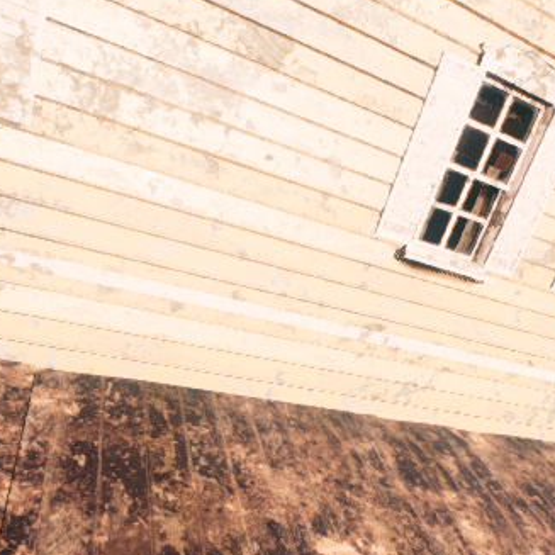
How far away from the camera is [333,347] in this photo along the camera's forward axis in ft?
15.4

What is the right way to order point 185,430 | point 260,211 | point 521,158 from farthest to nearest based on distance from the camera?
point 521,158 → point 260,211 → point 185,430

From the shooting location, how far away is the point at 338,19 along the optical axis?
3.94m

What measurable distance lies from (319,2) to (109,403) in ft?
10.1

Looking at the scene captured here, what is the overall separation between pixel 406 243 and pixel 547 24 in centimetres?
190

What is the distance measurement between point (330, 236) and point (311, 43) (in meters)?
1.33

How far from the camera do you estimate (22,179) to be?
12.1 ft

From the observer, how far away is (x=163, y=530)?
118 inches

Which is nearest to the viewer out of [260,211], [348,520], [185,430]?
[348,520]

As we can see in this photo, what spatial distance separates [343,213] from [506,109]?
1554mm

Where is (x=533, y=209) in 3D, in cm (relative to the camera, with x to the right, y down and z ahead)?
(224, -56, 478)

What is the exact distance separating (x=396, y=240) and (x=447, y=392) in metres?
1.79

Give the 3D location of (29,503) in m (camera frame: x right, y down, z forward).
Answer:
(-1.37, 1.26, 2.90)

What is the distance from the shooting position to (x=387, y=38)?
4064mm

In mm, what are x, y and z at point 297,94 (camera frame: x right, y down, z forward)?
(153, -1232, 4016)

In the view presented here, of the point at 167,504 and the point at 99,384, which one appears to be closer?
the point at 167,504

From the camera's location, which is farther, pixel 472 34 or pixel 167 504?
pixel 472 34

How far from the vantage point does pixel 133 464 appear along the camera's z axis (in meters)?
3.41

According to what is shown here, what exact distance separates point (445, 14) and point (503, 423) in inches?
154

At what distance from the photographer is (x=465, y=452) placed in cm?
501

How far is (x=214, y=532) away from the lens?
3.10m

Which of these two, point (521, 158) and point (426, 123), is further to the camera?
point (521, 158)

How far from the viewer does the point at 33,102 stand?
355 centimetres
